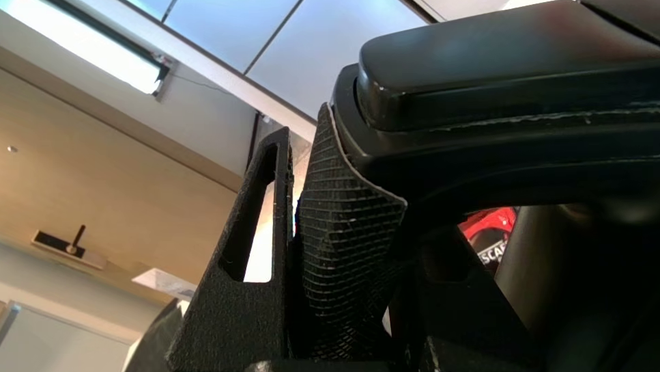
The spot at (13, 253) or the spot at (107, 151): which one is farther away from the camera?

the spot at (107, 151)

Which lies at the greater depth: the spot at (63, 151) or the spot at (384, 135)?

the spot at (63, 151)

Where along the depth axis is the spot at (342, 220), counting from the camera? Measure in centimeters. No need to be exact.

~7 cm

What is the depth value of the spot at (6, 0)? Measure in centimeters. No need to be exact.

~274 cm

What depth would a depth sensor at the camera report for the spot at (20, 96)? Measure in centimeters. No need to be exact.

~248 cm

